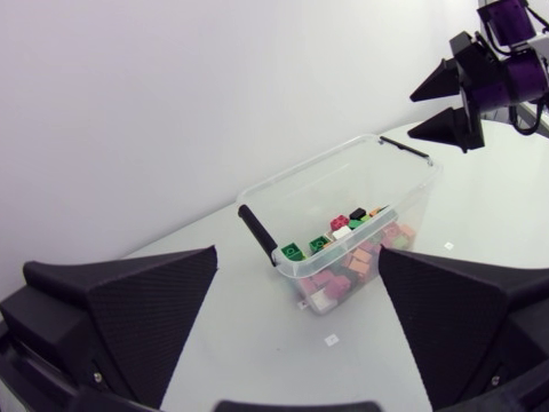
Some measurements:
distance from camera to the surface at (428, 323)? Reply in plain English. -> In camera coordinates, the surface at (428, 323) has a depth of 6.4cm.
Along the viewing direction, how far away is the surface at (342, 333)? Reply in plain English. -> Measured from the camera, the surface at (342, 333) is 35.9cm away.
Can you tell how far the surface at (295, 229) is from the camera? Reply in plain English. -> From the lens, the surface at (295, 229) is about 47.1cm away.
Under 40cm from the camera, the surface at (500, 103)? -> Yep
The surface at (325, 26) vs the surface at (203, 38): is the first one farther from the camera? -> Yep
